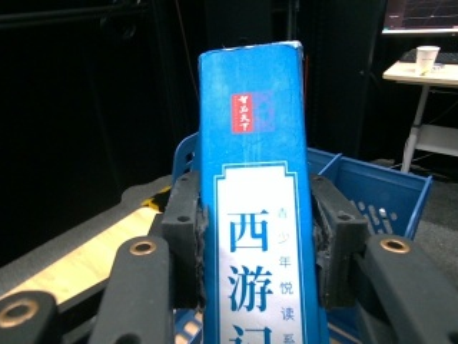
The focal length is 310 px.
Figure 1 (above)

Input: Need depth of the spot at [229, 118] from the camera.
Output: 90 mm
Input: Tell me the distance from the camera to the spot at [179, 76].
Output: 1531 mm
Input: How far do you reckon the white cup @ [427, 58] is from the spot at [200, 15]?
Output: 939 mm
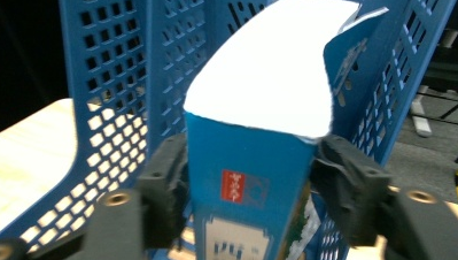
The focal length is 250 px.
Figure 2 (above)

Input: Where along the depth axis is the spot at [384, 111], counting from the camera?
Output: 164 mm
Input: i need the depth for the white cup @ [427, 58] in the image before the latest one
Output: 1234 mm
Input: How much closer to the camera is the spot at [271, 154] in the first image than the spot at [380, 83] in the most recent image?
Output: 109 mm
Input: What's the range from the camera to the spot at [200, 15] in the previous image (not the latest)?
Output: 1345 mm
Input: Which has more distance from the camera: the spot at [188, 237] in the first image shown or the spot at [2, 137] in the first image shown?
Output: the spot at [2, 137] in the first image shown
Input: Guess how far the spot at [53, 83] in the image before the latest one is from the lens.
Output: 1231 mm
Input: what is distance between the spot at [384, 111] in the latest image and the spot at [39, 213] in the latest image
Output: 294 mm
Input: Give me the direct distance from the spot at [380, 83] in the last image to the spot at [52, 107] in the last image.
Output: 551 mm
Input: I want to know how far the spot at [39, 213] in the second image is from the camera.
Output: 224 mm
